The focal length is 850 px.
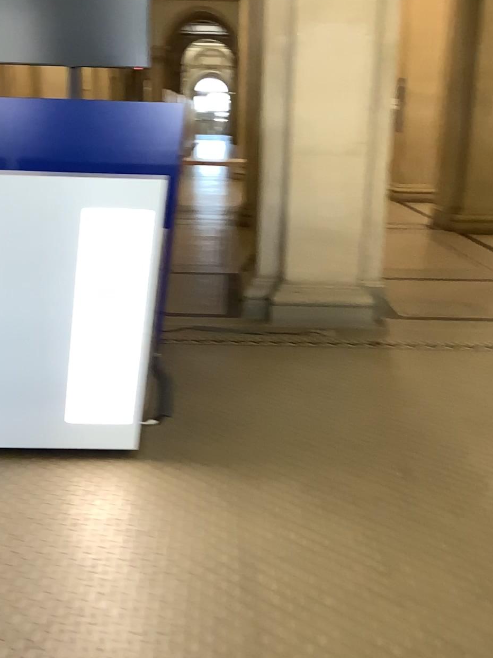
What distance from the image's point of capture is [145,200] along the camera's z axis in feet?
10.7

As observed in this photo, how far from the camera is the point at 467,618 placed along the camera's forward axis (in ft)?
8.15

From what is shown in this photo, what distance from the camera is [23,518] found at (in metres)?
2.98

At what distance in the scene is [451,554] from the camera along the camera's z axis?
112 inches

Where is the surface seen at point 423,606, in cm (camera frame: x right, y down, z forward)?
(53, 82, 253)

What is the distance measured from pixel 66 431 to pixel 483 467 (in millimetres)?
1748

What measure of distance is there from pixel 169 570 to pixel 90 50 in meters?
3.26

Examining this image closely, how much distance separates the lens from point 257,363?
4858mm

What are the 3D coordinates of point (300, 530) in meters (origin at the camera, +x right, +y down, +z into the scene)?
(0.19, 0.70, 2.96)

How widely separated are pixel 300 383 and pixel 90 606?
2.27 meters

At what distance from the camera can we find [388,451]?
12.1ft

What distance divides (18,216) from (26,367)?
0.62 metres

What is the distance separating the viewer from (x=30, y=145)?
15.5 ft

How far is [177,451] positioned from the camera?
363 cm

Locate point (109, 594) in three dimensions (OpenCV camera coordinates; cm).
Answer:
(-41, 79, 253)

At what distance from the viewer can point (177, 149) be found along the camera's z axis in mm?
4836
